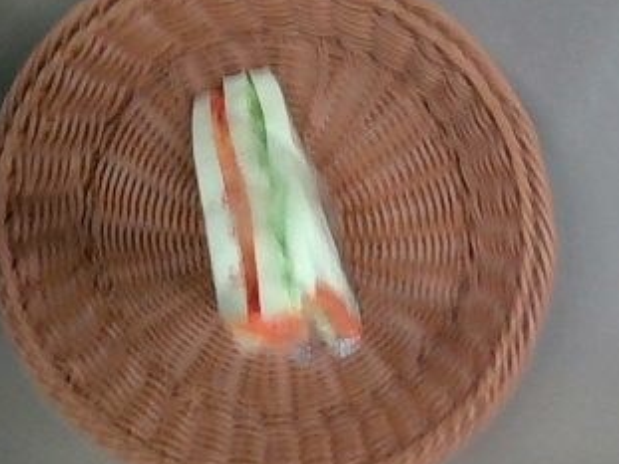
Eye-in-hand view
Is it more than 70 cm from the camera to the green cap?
I'd need a view that shows the green cap, and this one doesn't.
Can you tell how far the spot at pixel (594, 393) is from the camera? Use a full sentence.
From the lens, the spot at pixel (594, 393) is about 45 cm away.
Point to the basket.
(66, 293)
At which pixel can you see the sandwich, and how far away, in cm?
(267, 218), 35 cm
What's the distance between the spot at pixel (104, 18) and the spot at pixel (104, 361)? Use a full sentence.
Taking depth into account, the spot at pixel (104, 18) and the spot at pixel (104, 361) are 19 cm apart.
